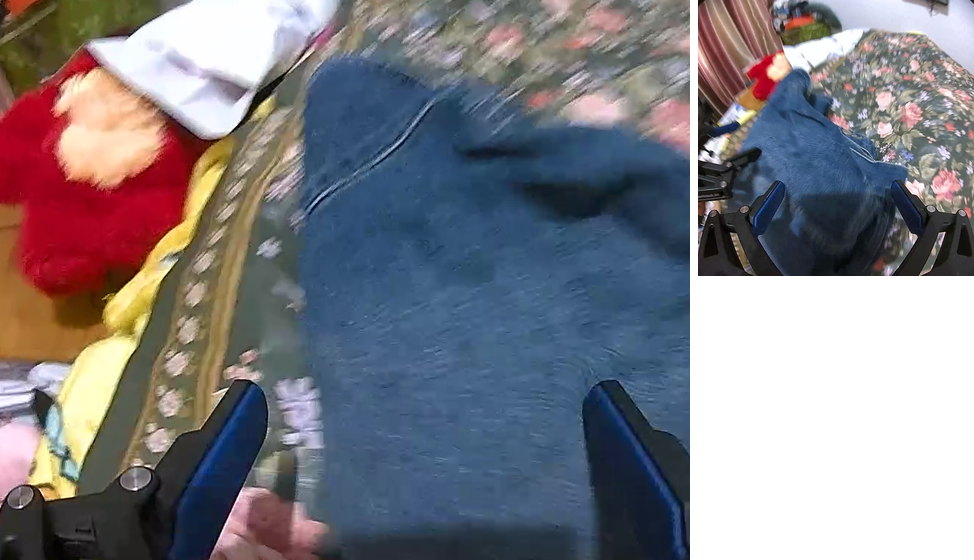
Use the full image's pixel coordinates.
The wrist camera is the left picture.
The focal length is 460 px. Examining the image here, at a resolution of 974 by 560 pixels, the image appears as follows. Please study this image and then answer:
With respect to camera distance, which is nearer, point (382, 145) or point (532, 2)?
point (382, 145)

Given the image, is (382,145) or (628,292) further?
(382,145)

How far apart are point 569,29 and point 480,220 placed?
1.400ft

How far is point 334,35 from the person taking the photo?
40.7 centimetres

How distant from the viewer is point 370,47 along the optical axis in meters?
0.38

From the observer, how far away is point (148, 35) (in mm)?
412

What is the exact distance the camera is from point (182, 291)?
22.3 cm

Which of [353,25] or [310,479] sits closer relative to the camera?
[310,479]

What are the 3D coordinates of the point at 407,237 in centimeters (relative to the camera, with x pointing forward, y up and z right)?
(15.2, 1.4, 2.1)

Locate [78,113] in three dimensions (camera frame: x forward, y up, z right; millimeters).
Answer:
(344, 146, -251)

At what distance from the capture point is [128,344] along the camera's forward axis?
0.720ft

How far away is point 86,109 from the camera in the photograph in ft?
1.14

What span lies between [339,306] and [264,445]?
0.07m

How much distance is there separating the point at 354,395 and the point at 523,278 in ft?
0.21

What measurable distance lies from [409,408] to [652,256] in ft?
0.29

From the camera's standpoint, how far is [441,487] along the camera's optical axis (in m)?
0.11

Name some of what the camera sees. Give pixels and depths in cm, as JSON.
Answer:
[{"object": "large blue fleece garment", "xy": [498, 292], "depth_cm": 13.2}, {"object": "floral bedspread", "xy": [609, 12], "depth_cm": 42.1}, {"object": "white cloth", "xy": [232, 41], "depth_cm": 41.3}, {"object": "red plush toy", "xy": [78, 189], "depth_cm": 32.4}, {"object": "cluttered green box", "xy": [78, 5], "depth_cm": 92.2}]

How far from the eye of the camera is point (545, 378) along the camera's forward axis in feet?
0.38
